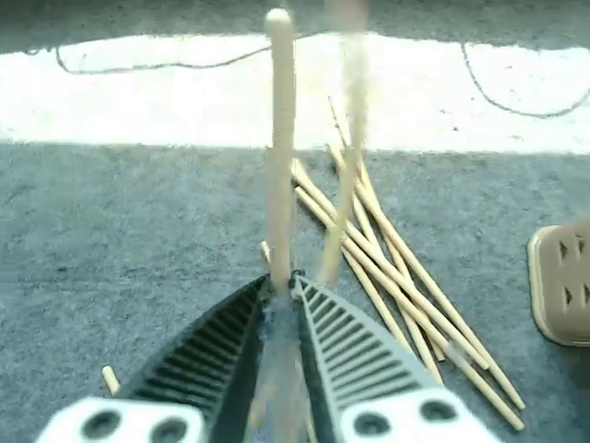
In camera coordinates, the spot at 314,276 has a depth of 26.4 cm.
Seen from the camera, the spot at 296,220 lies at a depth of 27.5 cm.
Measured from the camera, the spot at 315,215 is 27.4 cm away.
